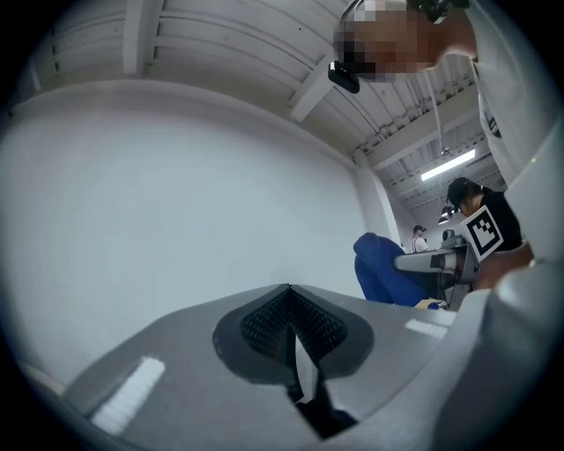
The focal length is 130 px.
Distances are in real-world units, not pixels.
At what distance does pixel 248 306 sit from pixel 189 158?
3.637 feet

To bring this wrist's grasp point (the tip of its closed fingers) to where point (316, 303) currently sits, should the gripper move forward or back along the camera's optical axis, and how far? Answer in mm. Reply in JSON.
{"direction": "back", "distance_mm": 34}

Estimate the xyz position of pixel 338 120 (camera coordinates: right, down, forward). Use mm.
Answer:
(861, -1608, 1663)

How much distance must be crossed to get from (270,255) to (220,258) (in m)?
0.338

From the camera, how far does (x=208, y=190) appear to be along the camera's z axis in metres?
0.818

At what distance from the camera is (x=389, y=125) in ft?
5.180

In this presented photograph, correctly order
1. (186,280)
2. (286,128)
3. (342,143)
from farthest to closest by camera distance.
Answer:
(342,143) → (286,128) → (186,280)

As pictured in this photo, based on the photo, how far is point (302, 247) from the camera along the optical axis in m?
1.073

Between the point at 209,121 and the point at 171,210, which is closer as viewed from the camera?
the point at 171,210

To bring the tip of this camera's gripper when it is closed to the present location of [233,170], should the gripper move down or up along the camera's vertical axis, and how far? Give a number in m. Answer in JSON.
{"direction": "up", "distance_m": 0.473}

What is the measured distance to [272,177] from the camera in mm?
1153

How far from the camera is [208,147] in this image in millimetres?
896

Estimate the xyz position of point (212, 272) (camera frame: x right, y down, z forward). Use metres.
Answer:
(-0.412, 0.287, 0.702)

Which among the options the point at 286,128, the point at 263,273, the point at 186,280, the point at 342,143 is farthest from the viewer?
the point at 342,143

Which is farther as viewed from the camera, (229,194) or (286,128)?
(286,128)

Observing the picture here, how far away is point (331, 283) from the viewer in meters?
1.075

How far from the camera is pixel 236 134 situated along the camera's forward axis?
3.552ft

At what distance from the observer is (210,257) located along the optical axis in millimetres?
718

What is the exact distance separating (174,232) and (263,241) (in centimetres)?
56.4

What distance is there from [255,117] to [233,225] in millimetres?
1324

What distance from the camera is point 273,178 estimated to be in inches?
45.37

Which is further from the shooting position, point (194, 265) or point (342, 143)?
point (342, 143)

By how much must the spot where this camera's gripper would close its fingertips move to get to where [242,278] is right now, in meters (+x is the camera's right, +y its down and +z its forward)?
(-0.260, 0.290, 0.666)

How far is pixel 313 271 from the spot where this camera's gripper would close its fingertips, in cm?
101.4

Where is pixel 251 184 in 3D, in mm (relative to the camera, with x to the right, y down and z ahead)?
(-250, -313, 1016)

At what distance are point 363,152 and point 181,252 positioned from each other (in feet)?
9.947

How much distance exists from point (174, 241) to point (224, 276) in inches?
14.01
